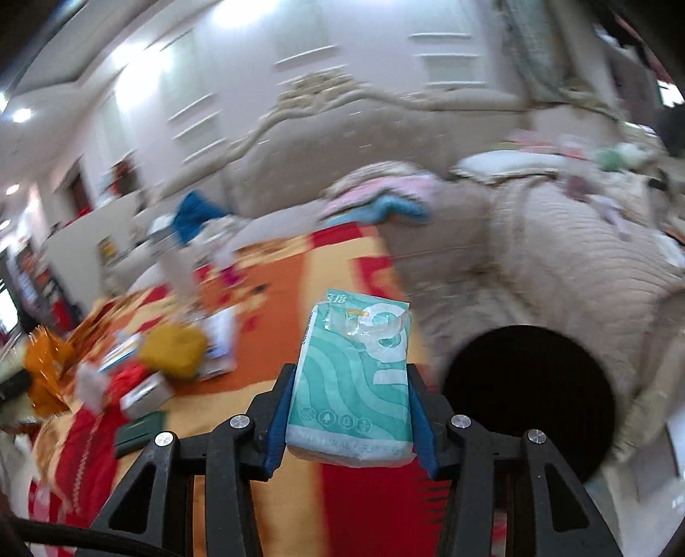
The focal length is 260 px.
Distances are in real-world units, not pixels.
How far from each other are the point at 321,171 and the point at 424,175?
2.197 feet

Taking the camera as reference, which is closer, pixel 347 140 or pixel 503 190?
pixel 503 190

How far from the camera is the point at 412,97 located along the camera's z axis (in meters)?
1.297

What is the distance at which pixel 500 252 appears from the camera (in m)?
0.968

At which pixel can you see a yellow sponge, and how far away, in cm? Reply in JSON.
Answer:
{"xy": [173, 348], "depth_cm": 27.5}

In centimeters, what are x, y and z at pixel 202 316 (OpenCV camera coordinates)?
(-21.3, 1.8, 35.7)

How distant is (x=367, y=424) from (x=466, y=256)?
115.0 centimetres

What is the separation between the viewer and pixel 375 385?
99mm

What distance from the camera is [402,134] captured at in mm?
1320

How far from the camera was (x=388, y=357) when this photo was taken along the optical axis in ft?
0.359

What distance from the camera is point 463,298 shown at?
3.460 feet

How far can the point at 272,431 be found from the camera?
75mm

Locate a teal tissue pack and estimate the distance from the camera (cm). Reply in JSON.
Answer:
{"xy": [355, 378], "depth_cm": 10.0}

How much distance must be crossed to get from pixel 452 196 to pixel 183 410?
46.16 inches

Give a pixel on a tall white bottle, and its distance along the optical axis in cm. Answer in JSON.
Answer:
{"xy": [177, 274], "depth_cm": 46.9}

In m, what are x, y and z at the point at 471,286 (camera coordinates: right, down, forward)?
(0.575, -0.079, 1.098)

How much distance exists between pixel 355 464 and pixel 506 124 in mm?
2034

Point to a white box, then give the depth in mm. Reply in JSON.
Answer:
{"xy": [146, 395], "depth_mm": 250}

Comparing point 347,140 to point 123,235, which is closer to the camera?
point 347,140

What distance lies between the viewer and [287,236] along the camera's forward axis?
42.24 inches

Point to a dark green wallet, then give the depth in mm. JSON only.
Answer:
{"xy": [139, 432], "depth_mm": 215}

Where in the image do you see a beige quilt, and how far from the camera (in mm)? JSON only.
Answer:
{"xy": [557, 257], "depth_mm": 600}

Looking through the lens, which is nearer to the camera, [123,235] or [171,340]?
[171,340]
